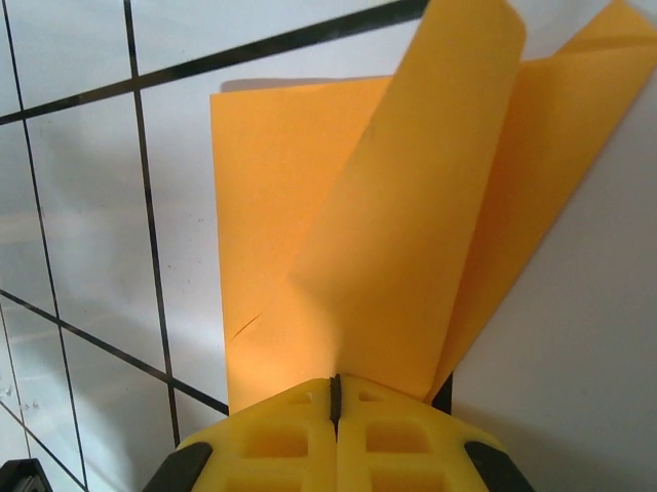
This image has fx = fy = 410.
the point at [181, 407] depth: 14 cm
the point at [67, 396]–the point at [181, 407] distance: 12 cm
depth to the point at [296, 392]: 8 cm
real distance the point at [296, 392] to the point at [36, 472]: 14 cm
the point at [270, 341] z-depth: 10 cm
